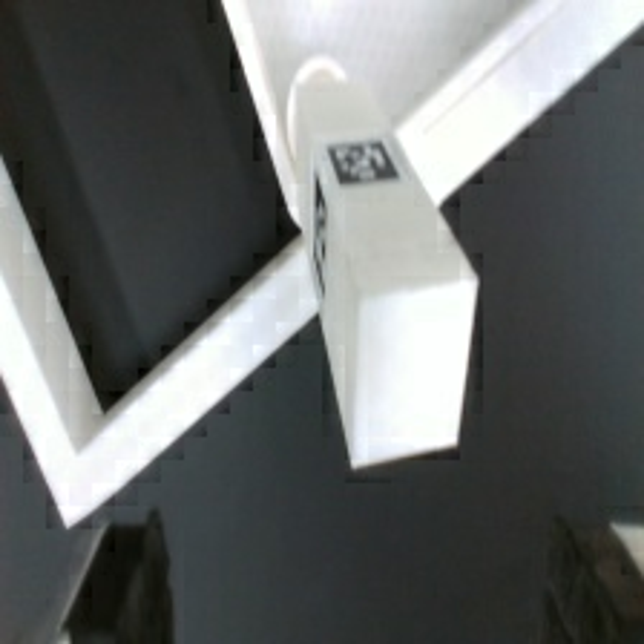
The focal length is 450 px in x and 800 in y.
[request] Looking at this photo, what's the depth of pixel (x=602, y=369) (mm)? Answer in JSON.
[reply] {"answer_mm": 261}
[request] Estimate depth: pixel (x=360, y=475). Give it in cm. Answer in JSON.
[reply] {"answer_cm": 27.5}
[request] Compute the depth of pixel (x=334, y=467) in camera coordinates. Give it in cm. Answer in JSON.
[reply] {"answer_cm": 27.5}
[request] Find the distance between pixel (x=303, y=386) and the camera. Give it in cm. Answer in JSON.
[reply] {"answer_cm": 26.7}
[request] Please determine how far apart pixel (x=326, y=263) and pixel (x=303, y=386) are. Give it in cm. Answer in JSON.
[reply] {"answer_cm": 12.8}
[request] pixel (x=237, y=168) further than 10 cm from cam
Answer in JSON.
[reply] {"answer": true}
